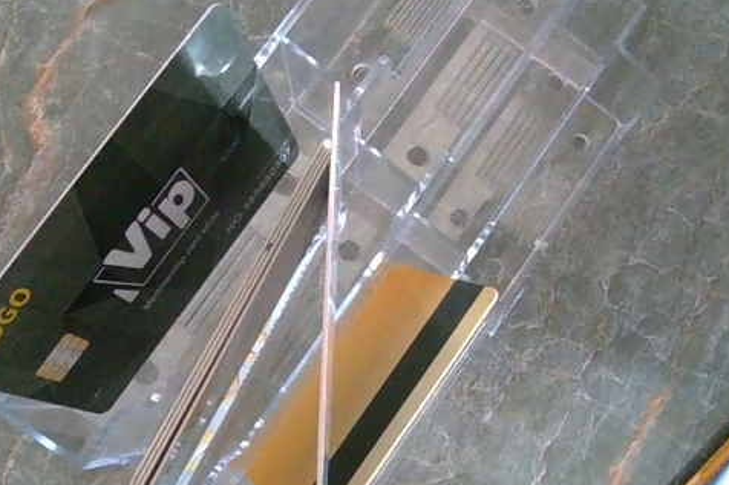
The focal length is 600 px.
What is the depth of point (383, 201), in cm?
23.0
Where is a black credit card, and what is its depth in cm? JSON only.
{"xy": [68, 325], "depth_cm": 12.2}
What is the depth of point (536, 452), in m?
0.231
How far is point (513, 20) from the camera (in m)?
0.239
